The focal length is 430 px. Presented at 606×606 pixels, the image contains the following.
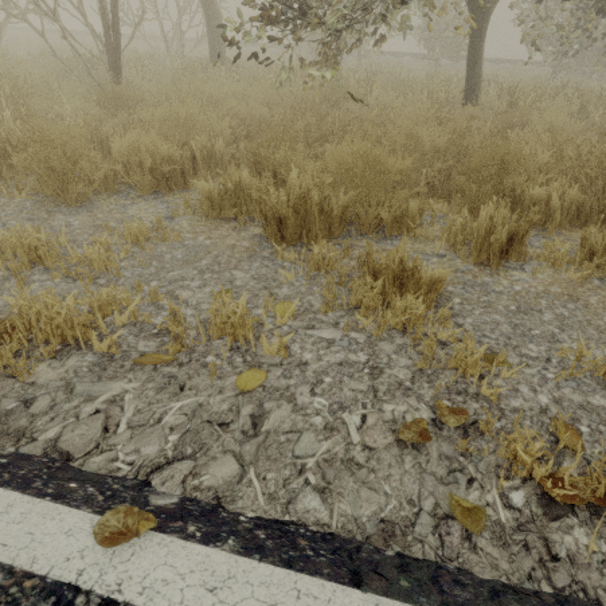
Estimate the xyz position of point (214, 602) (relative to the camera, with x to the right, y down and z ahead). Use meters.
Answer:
(-0.19, 0.64, 0.89)

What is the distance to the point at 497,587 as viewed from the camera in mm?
972

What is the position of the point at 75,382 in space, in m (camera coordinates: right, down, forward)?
(-0.87, 0.31, 1.74)

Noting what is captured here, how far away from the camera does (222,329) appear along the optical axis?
6.60ft

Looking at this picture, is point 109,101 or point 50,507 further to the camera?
point 109,101

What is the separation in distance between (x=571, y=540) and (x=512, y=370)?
747mm

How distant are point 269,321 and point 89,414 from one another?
34.5 inches

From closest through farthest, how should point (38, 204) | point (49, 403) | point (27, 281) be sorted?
1. point (49, 403)
2. point (27, 281)
3. point (38, 204)

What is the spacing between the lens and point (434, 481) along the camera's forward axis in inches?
50.8

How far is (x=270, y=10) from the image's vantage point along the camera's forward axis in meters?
4.90

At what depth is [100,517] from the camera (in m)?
1.09

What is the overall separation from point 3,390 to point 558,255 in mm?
3005

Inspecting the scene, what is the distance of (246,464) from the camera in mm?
1363

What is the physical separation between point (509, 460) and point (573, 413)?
0.43 meters

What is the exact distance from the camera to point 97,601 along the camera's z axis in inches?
35.6

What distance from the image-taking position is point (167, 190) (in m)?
3.88

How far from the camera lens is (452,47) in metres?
16.8

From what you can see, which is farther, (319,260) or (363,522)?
(319,260)

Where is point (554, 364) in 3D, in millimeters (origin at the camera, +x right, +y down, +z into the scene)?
(1142, 282, 1837)

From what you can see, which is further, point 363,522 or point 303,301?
point 303,301

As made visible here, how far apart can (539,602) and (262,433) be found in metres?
0.93

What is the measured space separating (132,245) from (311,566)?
2.44 meters

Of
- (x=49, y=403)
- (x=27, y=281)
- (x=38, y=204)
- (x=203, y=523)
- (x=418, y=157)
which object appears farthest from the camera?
(x=418, y=157)
